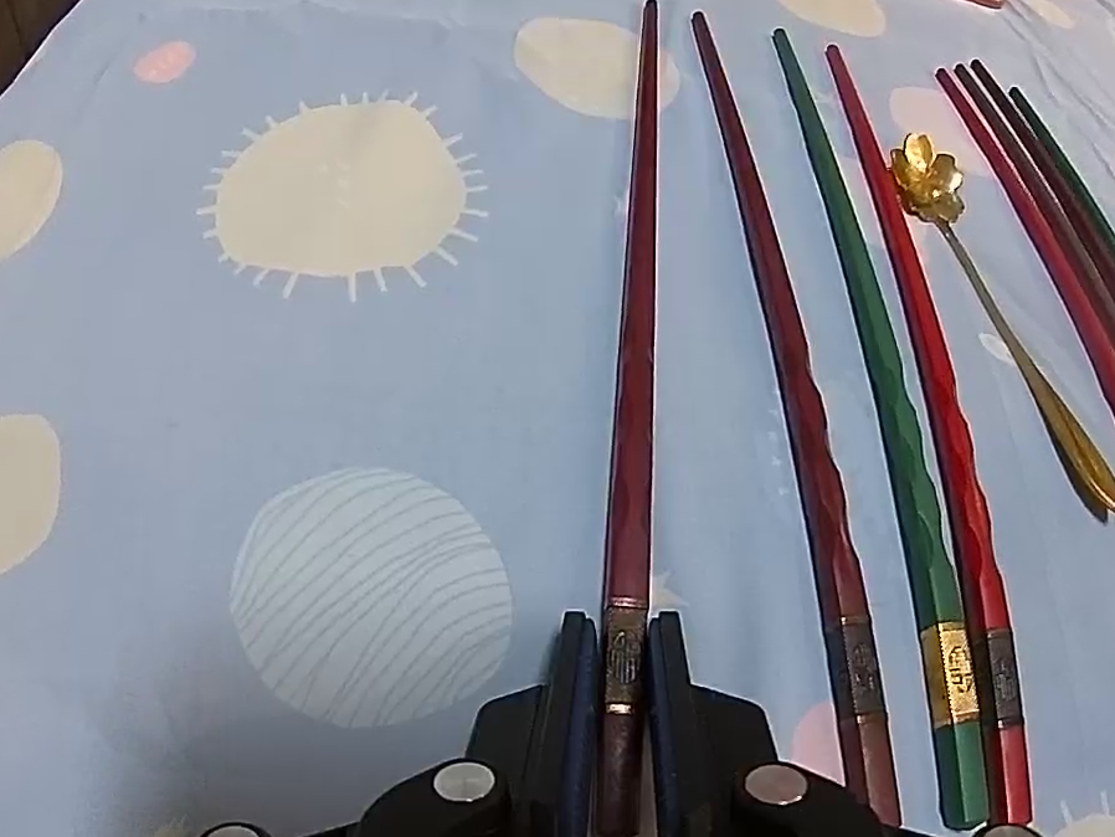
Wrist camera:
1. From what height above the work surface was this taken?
About 12.5 centimetres
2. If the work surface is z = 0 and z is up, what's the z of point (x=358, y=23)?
About 0.0 centimetres
